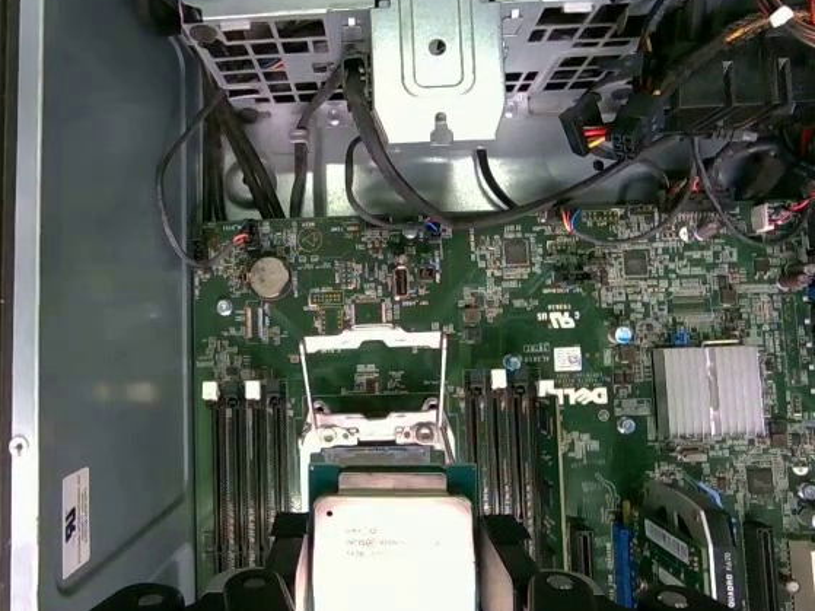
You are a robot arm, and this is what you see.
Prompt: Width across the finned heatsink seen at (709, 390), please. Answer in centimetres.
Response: 4.7 cm.

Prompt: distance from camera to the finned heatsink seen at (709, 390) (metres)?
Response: 0.267 m.

